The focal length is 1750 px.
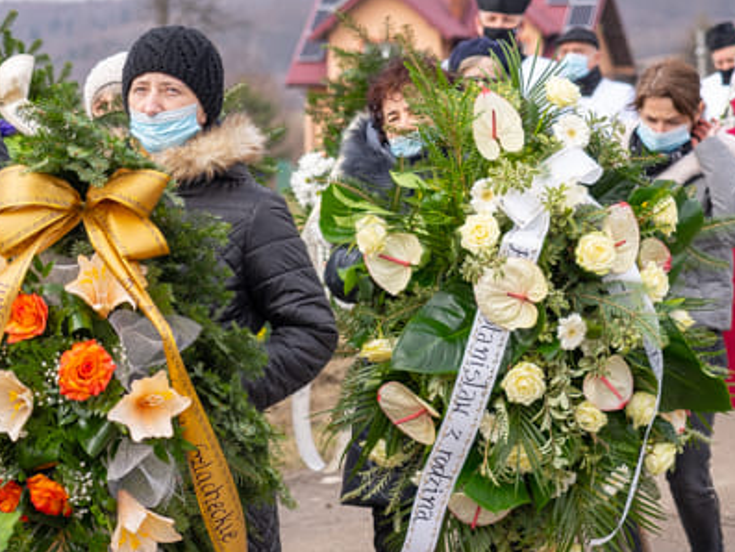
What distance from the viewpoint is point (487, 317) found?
5062 millimetres

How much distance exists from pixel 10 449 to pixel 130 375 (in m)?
0.37

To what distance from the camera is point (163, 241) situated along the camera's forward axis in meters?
4.28

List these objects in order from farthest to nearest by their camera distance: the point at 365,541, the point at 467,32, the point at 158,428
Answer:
the point at 467,32 > the point at 365,541 > the point at 158,428

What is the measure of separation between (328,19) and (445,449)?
1531 inches

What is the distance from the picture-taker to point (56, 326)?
4310 millimetres

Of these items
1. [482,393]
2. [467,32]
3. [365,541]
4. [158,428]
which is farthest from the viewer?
[467,32]

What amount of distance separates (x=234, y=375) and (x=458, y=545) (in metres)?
1.19

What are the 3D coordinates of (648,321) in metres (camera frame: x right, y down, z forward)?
(0.82, 0.13, 5.11)

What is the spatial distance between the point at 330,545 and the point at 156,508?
13.7 ft

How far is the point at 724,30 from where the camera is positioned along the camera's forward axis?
13.2 m

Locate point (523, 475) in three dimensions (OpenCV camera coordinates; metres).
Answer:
(0.46, 0.59, 5.18)

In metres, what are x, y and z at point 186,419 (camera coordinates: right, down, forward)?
(-0.45, 0.36, 4.32)

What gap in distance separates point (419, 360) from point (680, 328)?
855 millimetres

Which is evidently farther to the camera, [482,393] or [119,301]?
[482,393]

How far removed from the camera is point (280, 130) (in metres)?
5.91

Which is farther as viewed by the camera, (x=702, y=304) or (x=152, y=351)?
(x=702, y=304)

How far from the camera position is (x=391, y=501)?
208 inches

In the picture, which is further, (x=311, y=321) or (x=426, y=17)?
(x=426, y=17)

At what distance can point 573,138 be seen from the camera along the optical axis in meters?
5.19

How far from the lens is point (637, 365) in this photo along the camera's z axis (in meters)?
5.23

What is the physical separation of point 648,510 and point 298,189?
4225 millimetres

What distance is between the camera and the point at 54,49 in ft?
22.0
